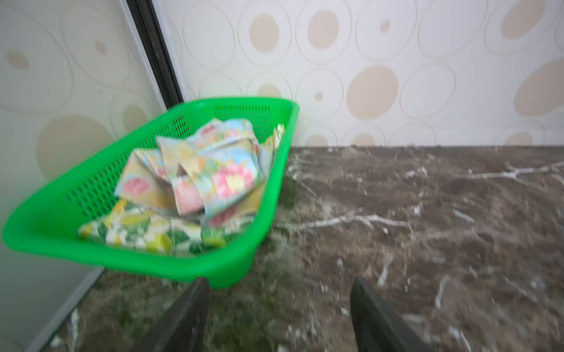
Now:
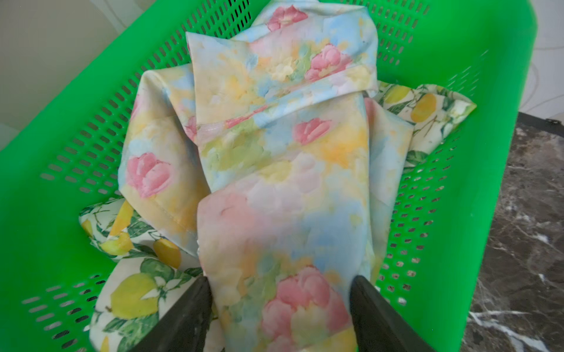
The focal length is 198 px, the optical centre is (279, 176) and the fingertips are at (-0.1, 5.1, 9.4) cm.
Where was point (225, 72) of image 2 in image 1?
[178, 149]
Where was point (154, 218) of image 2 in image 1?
[141, 201]
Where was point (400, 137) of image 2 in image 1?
[267, 148]
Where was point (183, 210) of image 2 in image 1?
[157, 198]
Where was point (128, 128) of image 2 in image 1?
[122, 173]
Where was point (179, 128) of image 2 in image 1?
[152, 173]
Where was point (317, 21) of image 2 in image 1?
[223, 125]
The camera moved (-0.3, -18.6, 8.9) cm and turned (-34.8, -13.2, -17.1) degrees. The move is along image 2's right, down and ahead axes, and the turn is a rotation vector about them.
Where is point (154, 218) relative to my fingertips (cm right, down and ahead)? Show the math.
Same point in image 1: (141, 201)
Lens distortion: small
With the camera's turn undone = (141, 201) rotated by (34.8, 13.2, 17.1) degrees = (201, 39)
Parallax in y = 39 - 218 = -179 px
Pixels from centre = 39 - 176 = -137 px
Depth = (focal length * move down - pixels from centre * move ahead) / parallax = (198 * (-18.6) - (-137) * 8.9) / (-179) = (-3682.8 - (-1219.3)) / (-179) = -2463.5 / (-179) = 13.8 cm
Right of the camera ~ -8.8 cm
Down from the camera ~ 2.7 cm
From the fingertips = (right, down, depth) - fingertips = (-8.8, 2.7, 13.8) - (-0.1, 5.1, 9.4) = (-8.7, -2.4, 4.4) cm
Is that point where the fingertips would close? no
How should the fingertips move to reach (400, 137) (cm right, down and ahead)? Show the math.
Same point in image 1: (267, 148)
Lens distortion: small
With the camera's turn undone = (267, 148) rotated by (34.8, 13.2, 17.1) degrees = (353, -4)
Parallax in y = -4 - 137 = -141 px
Pixels from centre = -4 - 176 = -180 px
Depth = (focal length * move down - pixels from centre * move ahead) / parallax = (198 * (-18.6) - (-180) * 8.9) / (-141) = (-3682.8 - (-1602)) / (-141) = -2080.8 / (-141) = 14.8 cm
Right of the camera ~ 9.0 cm
Down from the camera ~ -2.7 cm
From the fingertips = (right, down, depth) - fingertips = (9.0, -2.7, 14.8) - (-0.1, 5.1, 9.4) = (9.1, -7.8, 5.4) cm
Is that point where the fingertips would close? no
